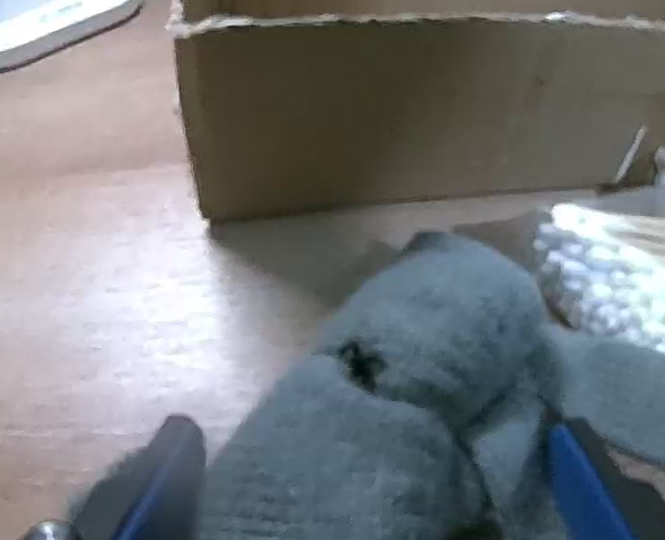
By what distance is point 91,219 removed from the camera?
17.7 cm

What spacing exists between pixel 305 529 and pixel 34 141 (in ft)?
0.639

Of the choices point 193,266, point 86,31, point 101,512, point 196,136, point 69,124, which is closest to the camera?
point 101,512

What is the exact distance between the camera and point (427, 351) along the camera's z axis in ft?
0.337

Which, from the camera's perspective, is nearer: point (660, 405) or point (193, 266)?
point (660, 405)

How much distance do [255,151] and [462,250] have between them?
63mm

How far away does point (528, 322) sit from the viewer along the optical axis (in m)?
0.112

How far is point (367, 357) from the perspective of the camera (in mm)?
106

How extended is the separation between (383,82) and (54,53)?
8.37 inches

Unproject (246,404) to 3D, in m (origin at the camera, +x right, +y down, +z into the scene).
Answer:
(-0.022, 0.033, 0.135)

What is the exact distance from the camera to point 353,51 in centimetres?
12.8

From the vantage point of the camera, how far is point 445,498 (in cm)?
9.3

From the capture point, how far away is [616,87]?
5.74 inches

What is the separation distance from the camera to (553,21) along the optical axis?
12.5cm

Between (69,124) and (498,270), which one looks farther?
(69,124)

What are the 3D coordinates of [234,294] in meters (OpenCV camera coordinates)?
(-0.028, 0.007, 0.157)

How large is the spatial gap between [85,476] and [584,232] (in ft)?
0.451

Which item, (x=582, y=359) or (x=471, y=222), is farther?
(x=471, y=222)

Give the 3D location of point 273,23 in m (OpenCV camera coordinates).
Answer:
(-0.014, -0.056, 0.119)

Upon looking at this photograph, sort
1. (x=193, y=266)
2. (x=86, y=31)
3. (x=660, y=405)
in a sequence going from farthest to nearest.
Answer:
(x=86, y=31), (x=193, y=266), (x=660, y=405)

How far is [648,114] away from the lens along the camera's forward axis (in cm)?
15.7

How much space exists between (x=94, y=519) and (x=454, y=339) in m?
0.072

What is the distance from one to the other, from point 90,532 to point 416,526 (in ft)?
0.175
